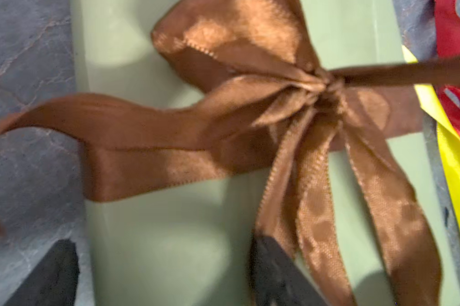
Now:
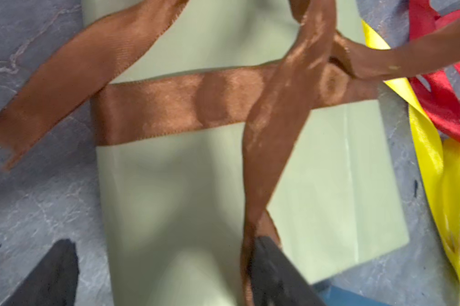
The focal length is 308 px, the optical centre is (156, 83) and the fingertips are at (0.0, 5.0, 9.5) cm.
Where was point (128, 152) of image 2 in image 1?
[123, 208]
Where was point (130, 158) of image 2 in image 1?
[125, 215]
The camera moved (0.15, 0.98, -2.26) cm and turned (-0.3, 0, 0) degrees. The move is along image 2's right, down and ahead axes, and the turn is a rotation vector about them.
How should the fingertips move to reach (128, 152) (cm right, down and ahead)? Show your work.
Match in image 1: (123, 208)
Lens distortion: small
Without the rotation = (123, 208) rotated by (0.3, 0, 0) degrees = (123, 206)
Shift in y = 206 - 152 = 54 px
Pixels from centre = 206 - 83 = 123 px
Depth = (focal length · move down - pixels from centre · move ahead) / shift = (308 · 0.98 - 123 · (-2.26)) / 54 = (301.84 - (-277.98)) / 54 = 579.82 / 54 = 10.7 cm
Right of the camera ≈ -1.0 cm
Down from the camera ≈ 2.2 cm
Offset = (right, down, depth) - fingertips = (-1.0, 2.2, 10.7) - (0.0, 5.0, 9.5) = (-1.0, -2.8, 1.2) cm
Between the fingers? no
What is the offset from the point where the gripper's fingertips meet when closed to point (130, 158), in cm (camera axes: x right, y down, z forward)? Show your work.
Match in image 1: (125, 215)
Lens distortion: small
Without the rotation = (125, 215) rotated by (0.3, 0, 0) degrees = (125, 213)
Shift in y = 213 - 158 = 55 px
Pixels from centre = 213 - 83 = 130 px
Depth = (focal length · move down - pixels from centre · move ahead) / shift = (308 · 0.98 - 130 · (-2.26)) / 55 = (301.84 - (-293.8)) / 55 = 595.64 / 55 = 10.8 cm
Right of the camera = (x - centre x) · depth / focal length = (130 - 156) · 10.8 / 308 = -0.9 cm
Down from the camera = (y - centre y) · depth / focal length = (158 - 83) · 10.8 / 308 = 2.6 cm
Offset = (right, down, depth) - fingertips = (-0.9, 2.6, 10.8) - (0.0, 5.0, 9.5) = (-0.9, -2.4, 1.3) cm
Between the fingers? no
